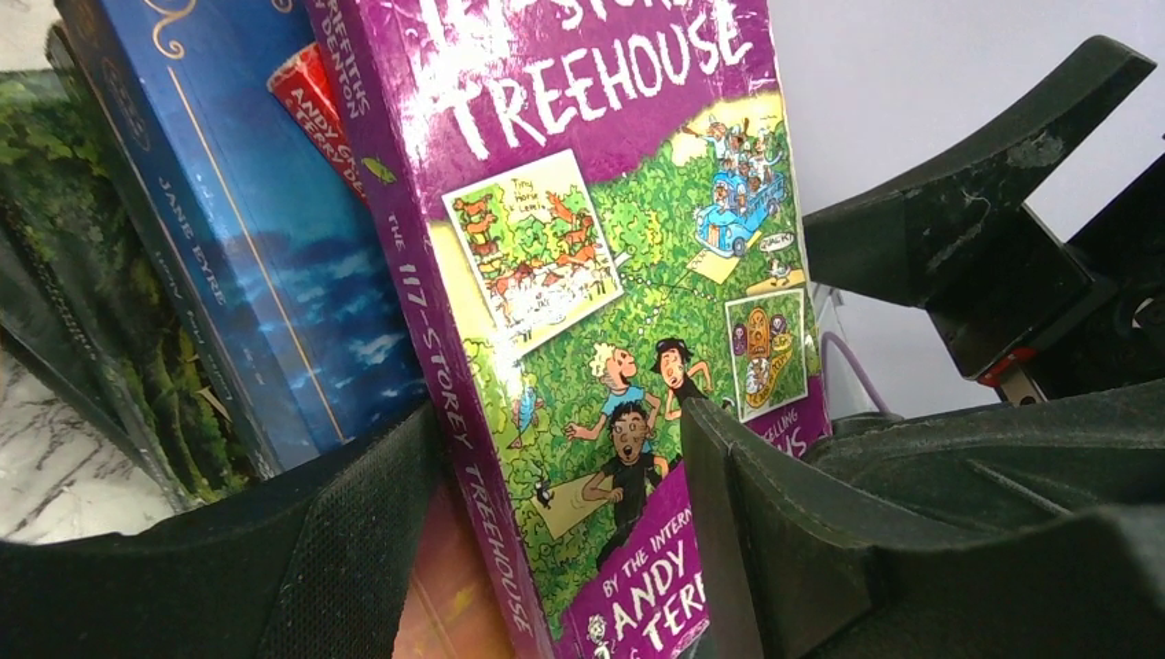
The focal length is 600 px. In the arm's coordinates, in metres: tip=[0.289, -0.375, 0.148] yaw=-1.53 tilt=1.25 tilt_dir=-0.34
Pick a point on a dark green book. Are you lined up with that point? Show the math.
Dark green book: at (66, 220)
Spot straight below the gripper: (559, 411)
Gap right in the image ≈ -0.087 m
Gap up in the image ≈ 0.052 m
Image right, in the arm's axes = (cos(yaw), sin(yaw)) = (cos(-1.53), sin(-1.53)) = (0.041, -0.999)
Image up, in the arm's axes = (-sin(yaw), cos(yaw)) = (0.999, 0.041)
Move = gap right × image right + gap up × image up = -0.087 × (0.041, -0.999) + 0.052 × (0.999, 0.041) = (0.048, 0.089) m
Goal = tip + move = (0.289, -0.375) + (0.048, 0.089) = (0.337, -0.286) m
Length of the move = √(0.048² + 0.089²) = 0.101 m
Lined up (within 0.02 m)? 0.101 ≥ 0.02, so no
